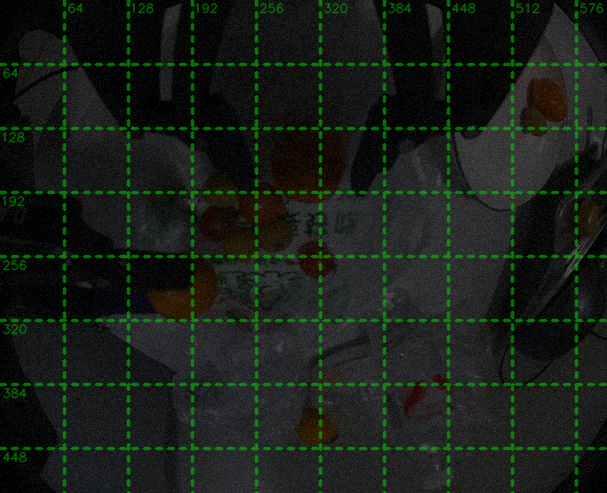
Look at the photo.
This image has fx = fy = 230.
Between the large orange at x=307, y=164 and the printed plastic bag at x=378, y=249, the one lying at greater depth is the printed plastic bag.
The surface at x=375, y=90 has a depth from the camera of 11 cm.
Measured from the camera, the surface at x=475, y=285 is 28 cm away.
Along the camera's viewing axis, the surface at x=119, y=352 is 37 cm out.
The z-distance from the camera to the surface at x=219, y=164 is 9 cm.
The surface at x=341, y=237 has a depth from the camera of 19 cm.
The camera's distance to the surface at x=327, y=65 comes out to 10 cm.
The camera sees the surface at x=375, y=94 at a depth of 12 cm.
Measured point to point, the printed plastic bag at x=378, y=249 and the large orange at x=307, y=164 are 9 cm apart.
